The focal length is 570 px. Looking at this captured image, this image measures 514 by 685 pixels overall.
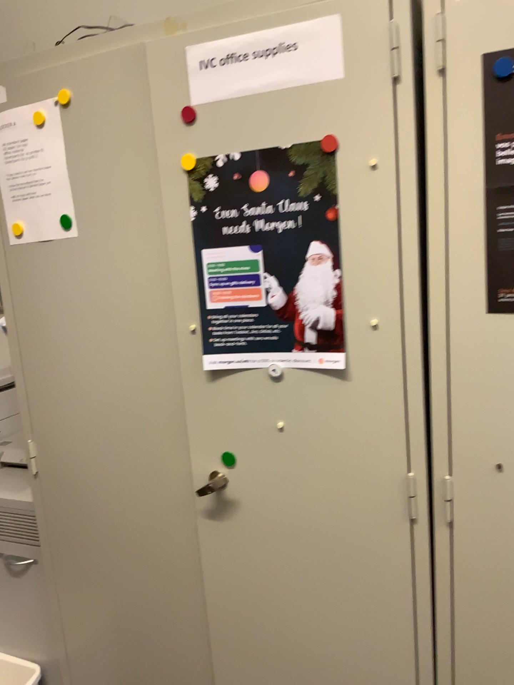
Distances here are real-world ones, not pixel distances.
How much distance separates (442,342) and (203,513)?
0.64m

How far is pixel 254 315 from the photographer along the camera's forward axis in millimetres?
1135

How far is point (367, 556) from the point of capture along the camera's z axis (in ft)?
3.78

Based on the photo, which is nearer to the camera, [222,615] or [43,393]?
[222,615]

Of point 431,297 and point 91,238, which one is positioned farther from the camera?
point 91,238

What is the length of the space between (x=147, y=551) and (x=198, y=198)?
83cm

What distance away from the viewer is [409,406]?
1066 millimetres

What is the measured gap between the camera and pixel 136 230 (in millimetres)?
1206

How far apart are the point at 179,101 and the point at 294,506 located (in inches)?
33.1

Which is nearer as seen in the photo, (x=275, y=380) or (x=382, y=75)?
(x=382, y=75)

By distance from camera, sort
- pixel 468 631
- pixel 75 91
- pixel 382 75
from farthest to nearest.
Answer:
1. pixel 75 91
2. pixel 468 631
3. pixel 382 75

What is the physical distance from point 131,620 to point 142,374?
2.11 feet

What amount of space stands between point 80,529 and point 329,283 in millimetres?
907

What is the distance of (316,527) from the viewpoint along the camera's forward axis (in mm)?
1179

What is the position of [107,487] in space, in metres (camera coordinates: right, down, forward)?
(-0.36, 0.37, 1.38)

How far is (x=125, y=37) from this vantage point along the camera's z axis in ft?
3.76

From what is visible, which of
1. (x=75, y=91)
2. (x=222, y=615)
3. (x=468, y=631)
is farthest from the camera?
(x=222, y=615)

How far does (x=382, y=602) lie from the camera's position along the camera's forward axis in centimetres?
116

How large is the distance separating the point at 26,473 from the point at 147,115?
108cm

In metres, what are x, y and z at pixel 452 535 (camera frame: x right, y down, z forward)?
(0.37, 0.38, 1.08)

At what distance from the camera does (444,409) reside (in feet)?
3.43

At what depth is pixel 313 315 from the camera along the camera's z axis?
109cm

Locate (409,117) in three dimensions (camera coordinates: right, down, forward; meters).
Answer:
(0.26, -0.37, 0.98)
